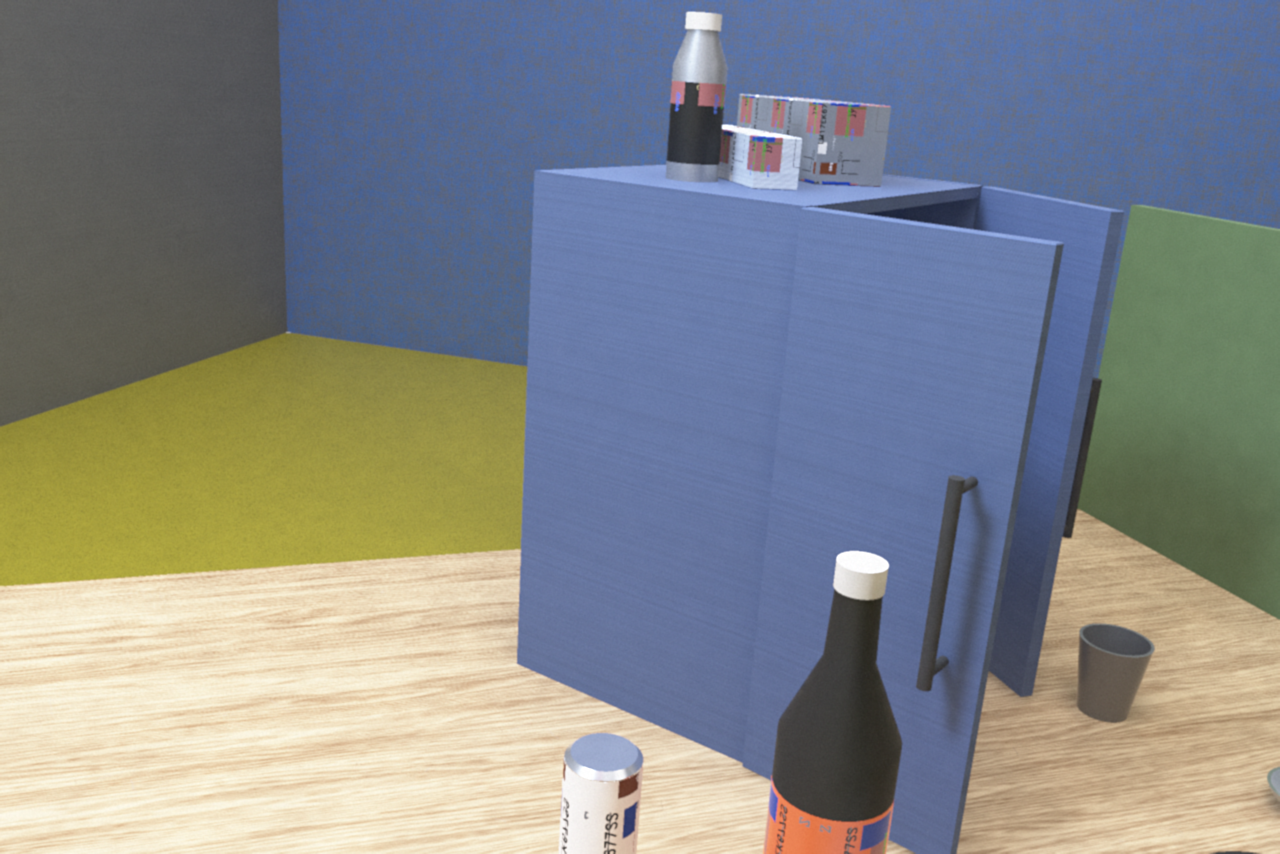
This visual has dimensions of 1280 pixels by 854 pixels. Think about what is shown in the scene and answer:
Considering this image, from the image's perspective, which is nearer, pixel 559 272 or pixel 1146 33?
pixel 559 272

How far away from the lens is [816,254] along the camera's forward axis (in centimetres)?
83.0

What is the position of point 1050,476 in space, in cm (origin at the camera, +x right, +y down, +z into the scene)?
(38.6, 4.7, 106.2)

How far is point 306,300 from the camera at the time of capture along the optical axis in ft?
15.878

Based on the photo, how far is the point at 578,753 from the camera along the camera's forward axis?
74.7 cm

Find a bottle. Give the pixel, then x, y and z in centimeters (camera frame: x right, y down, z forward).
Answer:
(839,733), at (11.7, 18.0, 66.2)

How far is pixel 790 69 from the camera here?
13.149 ft

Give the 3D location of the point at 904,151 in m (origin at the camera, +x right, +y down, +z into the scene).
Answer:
(0.929, -0.968, 3.970)

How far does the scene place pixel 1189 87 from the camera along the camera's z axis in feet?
12.014

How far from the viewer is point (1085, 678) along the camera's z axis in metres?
1.087

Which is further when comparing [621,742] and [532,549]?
[532,549]

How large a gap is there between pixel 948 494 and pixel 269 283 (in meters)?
4.391

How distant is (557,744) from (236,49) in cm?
401.4

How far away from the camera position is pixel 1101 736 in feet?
3.482

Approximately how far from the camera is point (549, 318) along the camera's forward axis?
1.002 meters

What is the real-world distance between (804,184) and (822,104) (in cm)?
7.1

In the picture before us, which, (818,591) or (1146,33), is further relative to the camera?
(1146,33)

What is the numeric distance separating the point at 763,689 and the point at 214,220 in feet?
12.929
